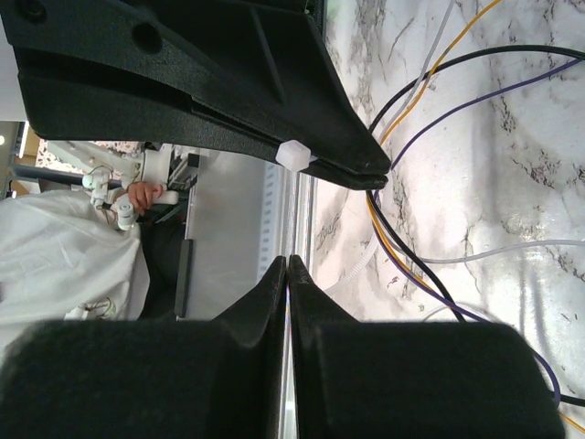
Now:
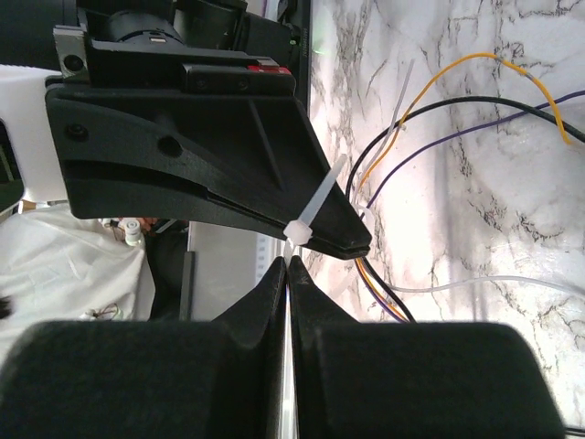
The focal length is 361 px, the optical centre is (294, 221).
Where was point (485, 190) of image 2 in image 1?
[533, 144]
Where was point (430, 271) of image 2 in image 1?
[464, 238]
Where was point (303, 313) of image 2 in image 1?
on the gripper
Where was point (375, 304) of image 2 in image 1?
[396, 278]
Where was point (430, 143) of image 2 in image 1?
[464, 102]
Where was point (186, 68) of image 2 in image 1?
moved
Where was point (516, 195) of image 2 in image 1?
[573, 146]
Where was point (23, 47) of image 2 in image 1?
out of view
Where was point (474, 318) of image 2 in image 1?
[518, 287]
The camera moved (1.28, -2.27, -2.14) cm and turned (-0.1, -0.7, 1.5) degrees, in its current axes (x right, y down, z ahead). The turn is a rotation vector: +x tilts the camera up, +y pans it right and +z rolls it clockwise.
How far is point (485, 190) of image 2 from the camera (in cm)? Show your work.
Match in image 1: (533, 144)
Lens distortion: small
Corrected for the turn = (533, 144) rotated by (0.1, 0.7, -1.5) degrees = (537, 136)
Shift in y = 136 − 190 = -54 px
Pixels from centre = 136 − 221 = -85 px
Depth = (focal length × move down − pixels from centre × move ahead) ÷ shift = (361 × (-2.27) − (-85) × (-2.14)) ÷ (-54) = (-819.47 − 181.9) ÷ (-54) = -1001.37 ÷ (-54) = 18.5 cm
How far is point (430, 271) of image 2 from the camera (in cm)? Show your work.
Match in image 1: (464, 238)
Lens distortion: small
Corrected for the turn = (464, 238) rotated by (0.1, 0.7, -1.5) degrees = (470, 233)
Shift in x = 470 − 430 = 40 px
Pixels from centre = 470 − 294 = 176 px
Depth = (focal length × move right − pixels from centre × move ahead) ÷ shift = (361 × 1.28 − 176 × (-2.14)) ÷ 40 = (462.08 − (-376.64)) ÷ 40 = 838.72 ÷ 40 = 21.0 cm
